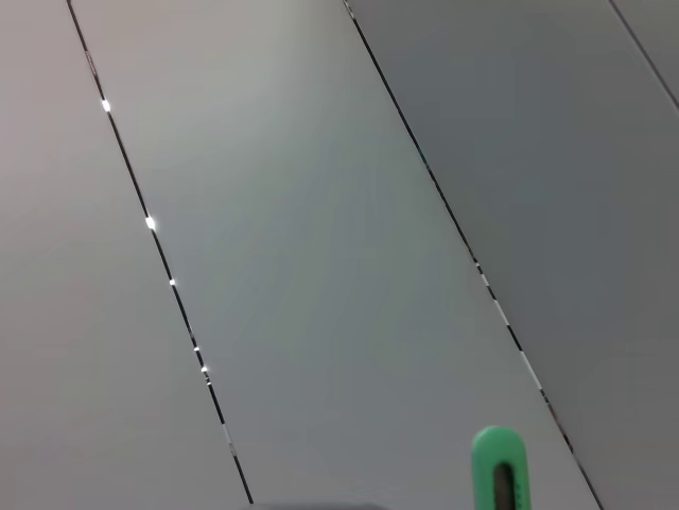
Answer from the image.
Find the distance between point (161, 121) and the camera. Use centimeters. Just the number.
90.4
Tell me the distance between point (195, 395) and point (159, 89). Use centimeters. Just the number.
43.6
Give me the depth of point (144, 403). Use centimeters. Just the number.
77.0
